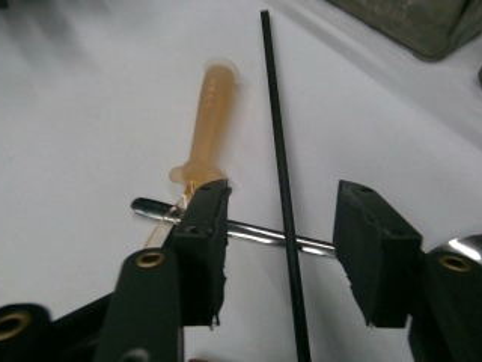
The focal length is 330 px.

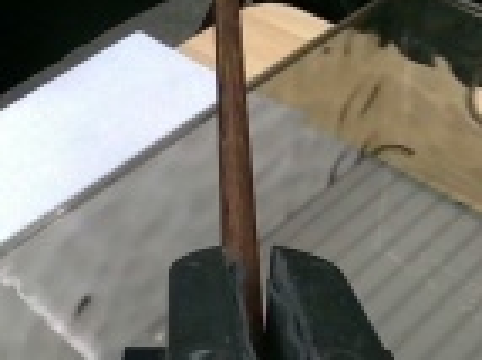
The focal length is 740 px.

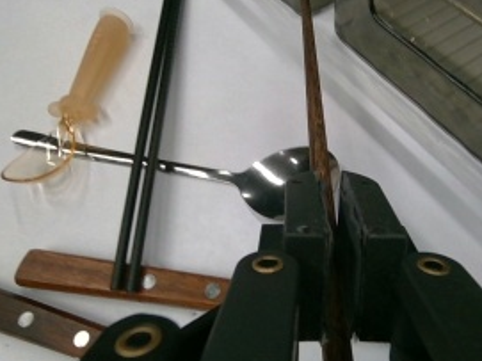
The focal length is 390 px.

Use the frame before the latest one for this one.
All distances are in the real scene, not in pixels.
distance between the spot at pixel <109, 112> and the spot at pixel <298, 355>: 29 cm
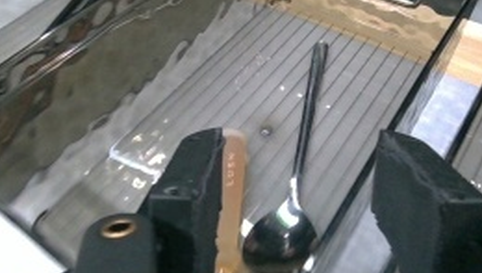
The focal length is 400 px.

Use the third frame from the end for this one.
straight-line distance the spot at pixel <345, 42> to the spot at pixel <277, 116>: 4 cm
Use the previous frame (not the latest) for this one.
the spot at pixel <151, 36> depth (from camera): 26 cm
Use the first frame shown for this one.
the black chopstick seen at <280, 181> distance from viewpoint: 16 cm
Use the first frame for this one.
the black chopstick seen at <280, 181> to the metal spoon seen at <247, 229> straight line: 3 cm
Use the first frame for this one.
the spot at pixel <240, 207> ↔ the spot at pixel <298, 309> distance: 5 cm
